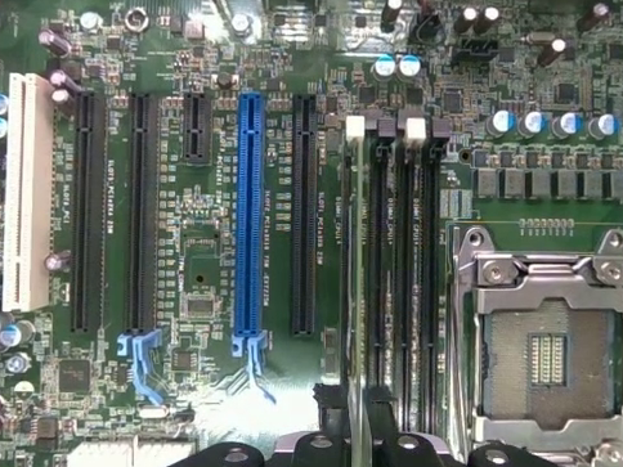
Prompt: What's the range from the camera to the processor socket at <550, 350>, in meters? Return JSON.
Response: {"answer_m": 0.196}

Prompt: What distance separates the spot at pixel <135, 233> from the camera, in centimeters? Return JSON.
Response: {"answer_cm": 19.8}

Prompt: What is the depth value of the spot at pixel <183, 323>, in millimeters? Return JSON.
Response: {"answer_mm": 199}

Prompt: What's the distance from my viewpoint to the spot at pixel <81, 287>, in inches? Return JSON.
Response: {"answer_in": 7.7}

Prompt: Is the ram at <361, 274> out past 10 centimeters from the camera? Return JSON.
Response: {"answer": true}

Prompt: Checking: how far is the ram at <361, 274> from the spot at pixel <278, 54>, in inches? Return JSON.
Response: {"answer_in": 3.6}

